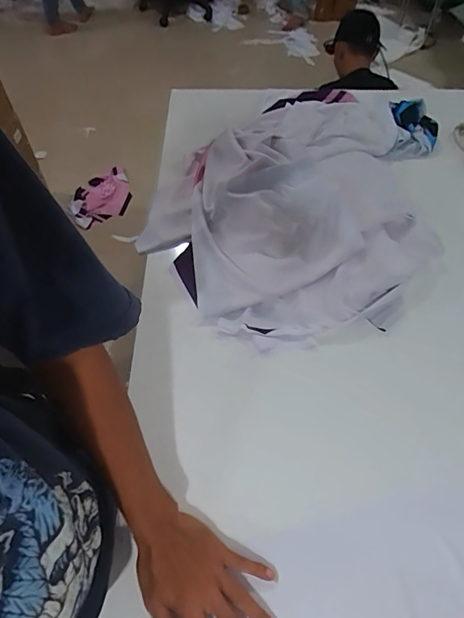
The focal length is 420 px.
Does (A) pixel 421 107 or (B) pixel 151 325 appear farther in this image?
(A) pixel 421 107

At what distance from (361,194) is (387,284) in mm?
201

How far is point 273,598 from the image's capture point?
1.569ft

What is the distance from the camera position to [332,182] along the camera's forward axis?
762mm

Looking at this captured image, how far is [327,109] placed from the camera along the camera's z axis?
0.977 meters

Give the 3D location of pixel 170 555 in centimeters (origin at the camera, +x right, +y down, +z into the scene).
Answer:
(-6.9, 27.5, 46.5)

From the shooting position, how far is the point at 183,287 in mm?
749

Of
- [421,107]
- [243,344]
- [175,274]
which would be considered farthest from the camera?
[421,107]

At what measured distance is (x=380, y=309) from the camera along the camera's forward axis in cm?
68.6

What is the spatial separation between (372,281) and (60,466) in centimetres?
53.4

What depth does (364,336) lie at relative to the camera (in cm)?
66.8

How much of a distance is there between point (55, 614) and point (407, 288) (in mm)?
627

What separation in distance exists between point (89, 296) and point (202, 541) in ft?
1.057

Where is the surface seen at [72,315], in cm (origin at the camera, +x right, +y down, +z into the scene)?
(-13.4, 0.5, 35.5)

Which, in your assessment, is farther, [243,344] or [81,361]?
[243,344]

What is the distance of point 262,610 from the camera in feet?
1.502

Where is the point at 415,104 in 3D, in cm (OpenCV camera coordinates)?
(41.2, -46.1, 94.9)

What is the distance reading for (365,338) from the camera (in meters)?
0.668

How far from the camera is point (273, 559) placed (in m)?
0.505

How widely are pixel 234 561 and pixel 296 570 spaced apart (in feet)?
0.259

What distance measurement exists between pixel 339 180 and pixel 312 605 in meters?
0.670

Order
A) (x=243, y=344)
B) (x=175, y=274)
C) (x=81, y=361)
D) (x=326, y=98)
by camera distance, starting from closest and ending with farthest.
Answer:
(x=81, y=361)
(x=243, y=344)
(x=175, y=274)
(x=326, y=98)

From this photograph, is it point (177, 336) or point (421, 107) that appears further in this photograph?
point (421, 107)
